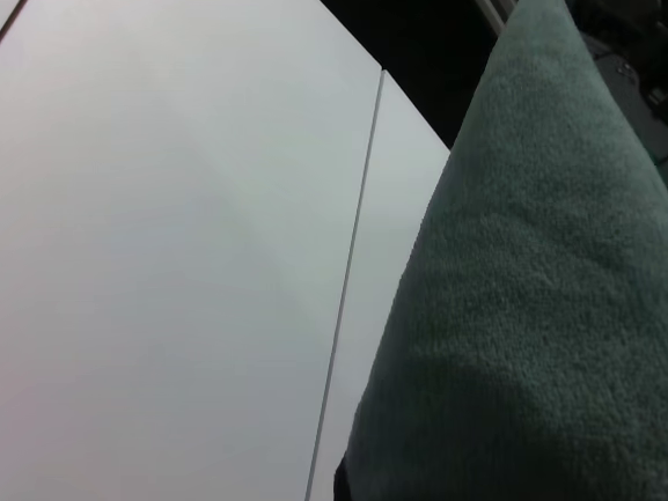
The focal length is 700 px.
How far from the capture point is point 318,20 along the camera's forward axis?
0.833 metres

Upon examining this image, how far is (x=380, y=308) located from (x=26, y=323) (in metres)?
0.378

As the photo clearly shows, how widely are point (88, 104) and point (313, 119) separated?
10.93 inches

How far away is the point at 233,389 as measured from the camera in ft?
1.790

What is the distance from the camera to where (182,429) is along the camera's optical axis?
1.635 feet

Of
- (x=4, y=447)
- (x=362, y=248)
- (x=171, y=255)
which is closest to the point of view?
(x=4, y=447)

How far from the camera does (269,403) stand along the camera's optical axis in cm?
57.0

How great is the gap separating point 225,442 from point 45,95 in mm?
282

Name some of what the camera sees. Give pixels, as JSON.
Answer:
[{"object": "towel", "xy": [531, 318]}]

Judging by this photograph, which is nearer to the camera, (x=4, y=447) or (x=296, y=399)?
(x=4, y=447)

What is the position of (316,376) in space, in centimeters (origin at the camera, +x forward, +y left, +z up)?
(62.3, 1.5, -11.2)

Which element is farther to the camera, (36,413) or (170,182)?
(170,182)

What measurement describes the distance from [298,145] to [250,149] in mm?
73

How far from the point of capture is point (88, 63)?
1.781ft

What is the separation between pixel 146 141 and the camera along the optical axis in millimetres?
562

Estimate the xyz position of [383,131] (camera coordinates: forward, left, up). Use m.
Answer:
(0.869, -0.061, 0.146)

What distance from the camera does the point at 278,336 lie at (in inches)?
23.74

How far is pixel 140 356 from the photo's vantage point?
0.492 meters
